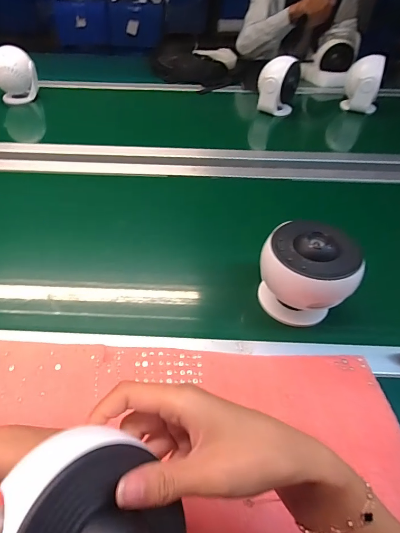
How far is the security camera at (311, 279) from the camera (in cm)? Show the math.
Edge pixels: (259, 273), (364, 273)
Physical size ≈ 13.5 cm
Size in the image = 364 - 259 = 105 px
Focal length ≈ 350 px
Depth = focal length × physical size / size in the image = 350 × 13.5 / 105 = 45.0 cm
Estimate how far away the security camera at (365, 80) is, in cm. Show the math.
Edge pixels: (373, 54), (361, 113)
Physical size ≈ 17.5 cm
Size in the image = √((373 - 361)² + (113 - 54)²) = 60 px
Depth = focal length × physical size / size in the image = 350 × 17.5 / 60 = 102.1 cm
